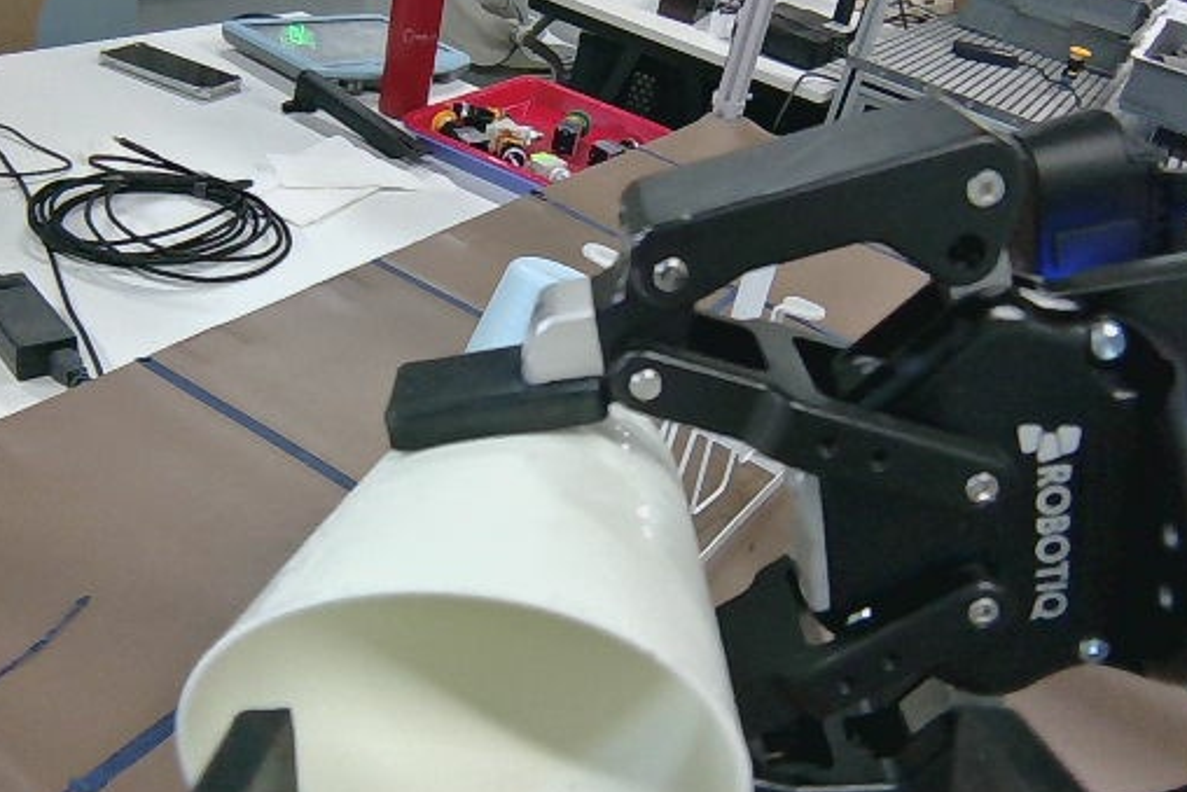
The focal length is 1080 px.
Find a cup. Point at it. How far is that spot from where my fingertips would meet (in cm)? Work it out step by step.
Where the fingertips would meet: at (636, 729), depth ≈ 16.0 cm
Cup: at (487, 645), depth ≈ 19.6 cm
Forward = object depth - fingertip depth = 19.6 - 16.0 = 3.6 cm
Right of the fingertips ≈ -2.4 cm
Down from the fingertips ≈ -0.2 cm
Total distance = sqrt(forward^2 + right^2 + down^2) = sqrt(3.6^2 + (-2.4)^2 + (-0.2)^2) = 4.3 cm
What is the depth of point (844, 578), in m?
0.196
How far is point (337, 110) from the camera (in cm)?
131.8
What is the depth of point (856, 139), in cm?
17.6
